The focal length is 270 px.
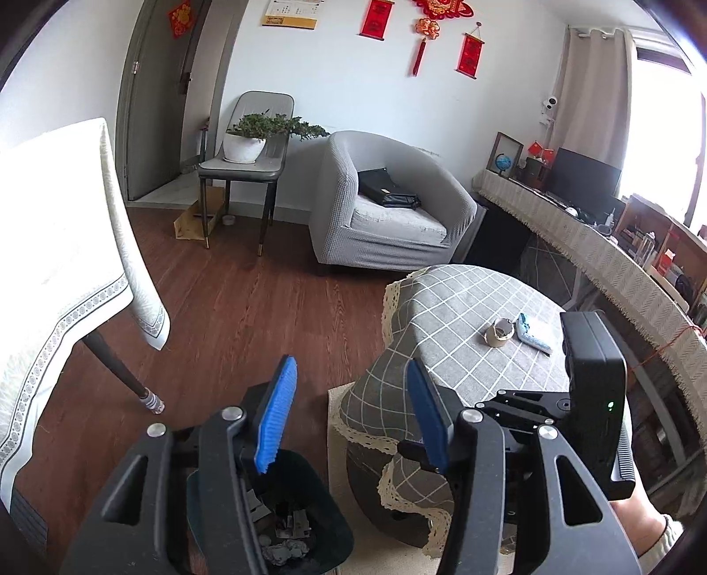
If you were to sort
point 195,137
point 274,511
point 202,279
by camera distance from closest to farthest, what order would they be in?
1. point 274,511
2. point 202,279
3. point 195,137

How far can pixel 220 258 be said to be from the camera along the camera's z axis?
122.0 cm

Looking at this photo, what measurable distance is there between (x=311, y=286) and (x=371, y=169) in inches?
30.12

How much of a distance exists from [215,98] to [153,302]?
1.479 m

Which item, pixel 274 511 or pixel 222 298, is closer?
pixel 274 511

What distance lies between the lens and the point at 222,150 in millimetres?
1163

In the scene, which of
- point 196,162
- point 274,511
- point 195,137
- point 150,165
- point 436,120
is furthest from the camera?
point 196,162

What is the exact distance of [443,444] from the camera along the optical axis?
0.069 m

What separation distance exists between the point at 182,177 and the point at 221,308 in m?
1.993

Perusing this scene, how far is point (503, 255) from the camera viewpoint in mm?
1669

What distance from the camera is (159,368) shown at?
67.9 centimetres

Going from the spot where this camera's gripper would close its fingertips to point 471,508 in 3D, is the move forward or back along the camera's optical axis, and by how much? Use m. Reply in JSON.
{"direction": "back", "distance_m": 0.089}

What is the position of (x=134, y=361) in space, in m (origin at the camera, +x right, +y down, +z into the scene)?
(-0.709, 0.223, 0.658)

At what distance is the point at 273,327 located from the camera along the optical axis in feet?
3.156

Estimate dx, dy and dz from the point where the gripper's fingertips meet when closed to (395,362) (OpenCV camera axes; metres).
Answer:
(0.052, 0.046, 0.179)

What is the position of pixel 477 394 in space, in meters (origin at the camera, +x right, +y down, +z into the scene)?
(0.134, 0.107, 0.252)

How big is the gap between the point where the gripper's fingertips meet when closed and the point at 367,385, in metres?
0.231

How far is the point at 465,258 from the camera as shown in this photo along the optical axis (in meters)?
1.678

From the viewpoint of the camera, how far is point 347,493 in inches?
21.41

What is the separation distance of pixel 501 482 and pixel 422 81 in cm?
180.6

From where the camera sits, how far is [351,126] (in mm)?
1386

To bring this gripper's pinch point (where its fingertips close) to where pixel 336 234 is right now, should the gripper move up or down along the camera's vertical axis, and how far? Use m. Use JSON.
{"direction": "up", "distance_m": 0.276}

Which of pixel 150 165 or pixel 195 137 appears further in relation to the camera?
pixel 195 137

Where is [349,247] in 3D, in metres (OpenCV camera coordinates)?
(-0.009, -0.195, 1.149)

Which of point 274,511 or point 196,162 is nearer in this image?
point 274,511

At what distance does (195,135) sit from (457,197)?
243.0 centimetres

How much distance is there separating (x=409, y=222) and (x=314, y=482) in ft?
3.439
